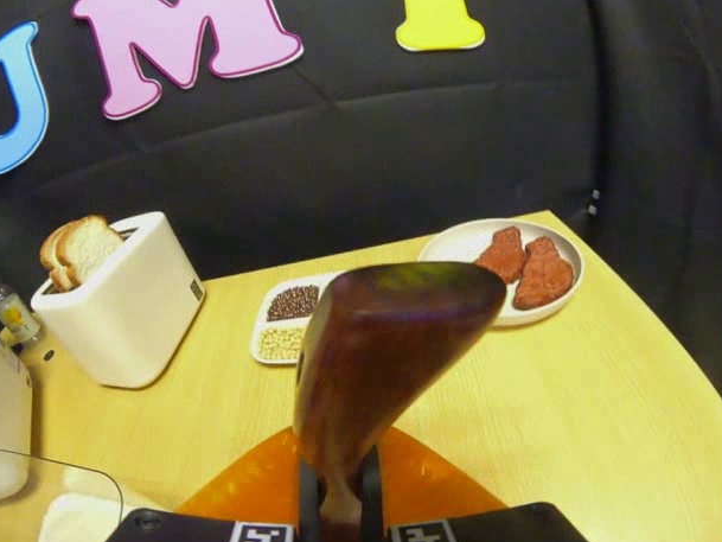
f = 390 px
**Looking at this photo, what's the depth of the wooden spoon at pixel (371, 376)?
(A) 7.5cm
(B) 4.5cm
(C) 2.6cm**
(A) 7.5cm

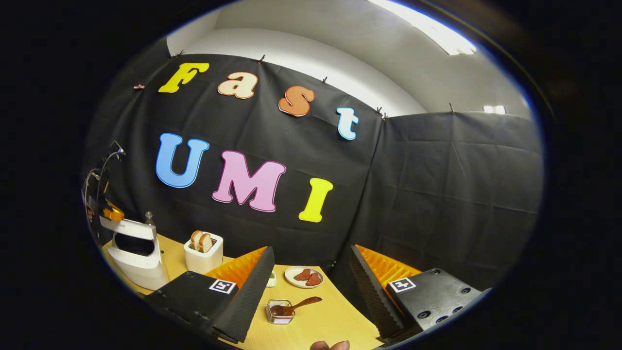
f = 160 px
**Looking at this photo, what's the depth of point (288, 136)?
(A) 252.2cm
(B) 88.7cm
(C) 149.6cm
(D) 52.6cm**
(B) 88.7cm

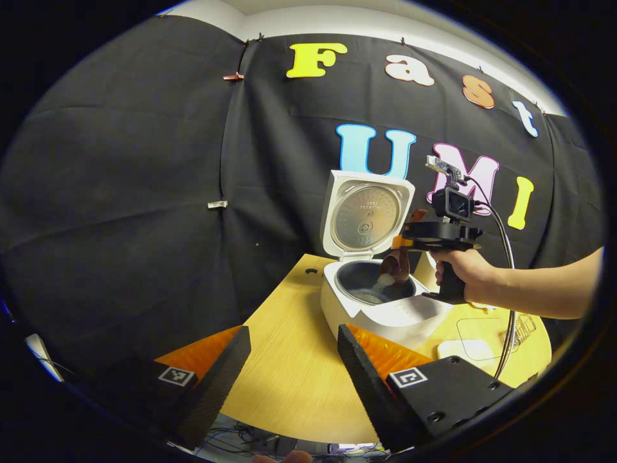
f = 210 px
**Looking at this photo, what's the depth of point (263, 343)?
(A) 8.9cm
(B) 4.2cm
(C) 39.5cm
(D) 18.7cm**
(C) 39.5cm

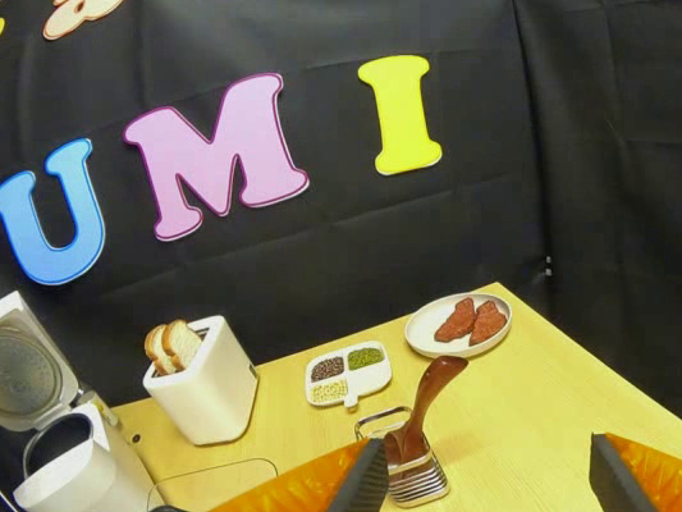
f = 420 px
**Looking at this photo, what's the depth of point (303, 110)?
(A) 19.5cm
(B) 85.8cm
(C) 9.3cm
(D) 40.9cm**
(B) 85.8cm

